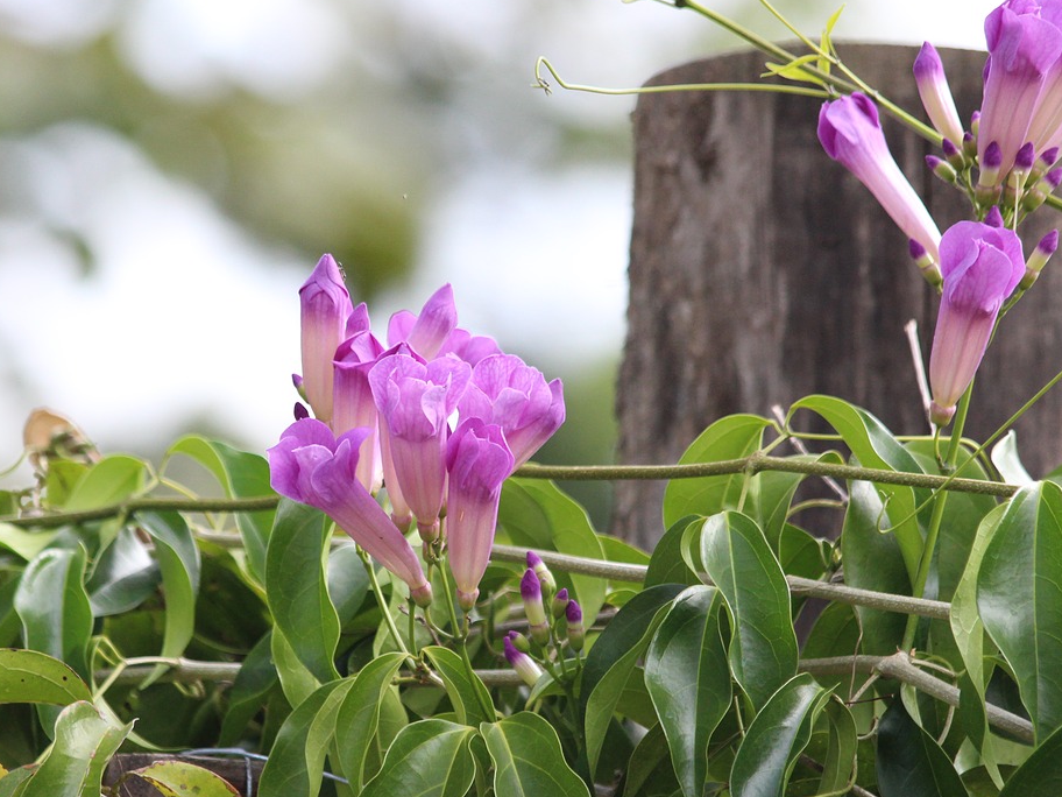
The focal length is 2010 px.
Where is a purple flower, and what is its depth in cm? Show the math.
Position in the image: (969, 305)
Edges: (937, 424), (990, 226)
Size in the image = √((990 - 937)² + (424 - 226)²) = 205 px
Physical size ≈ 7.5 cm
Depth = focal length × physical size / size in the image = 2010 × 7.5 / 205 = 73.5 cm
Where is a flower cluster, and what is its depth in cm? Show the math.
Position in the image: (409, 430)
Edges: (319, 263), (478, 594)
Size in the image = √((478 - 319)² + (594 - 263)²) = 367 px
Physical size ≈ 13.6 cm
Depth = focal length × physical size / size in the image = 2010 × 13.6 / 367 = 74.5 cm
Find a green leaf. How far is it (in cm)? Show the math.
Position in the image: (1038, 605)
Edges: (1026, 488), (1053, 727)
Size in the image = √((1053 - 1026)² + (727 - 488)²) = 241 px
Physical size ≈ 8.3 cm
Depth = focal length × physical size / size in the image = 2010 × 8.3 / 241 = 69.2 cm
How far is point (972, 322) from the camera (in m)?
0.738
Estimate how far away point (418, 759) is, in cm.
71.0
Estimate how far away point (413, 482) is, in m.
0.732
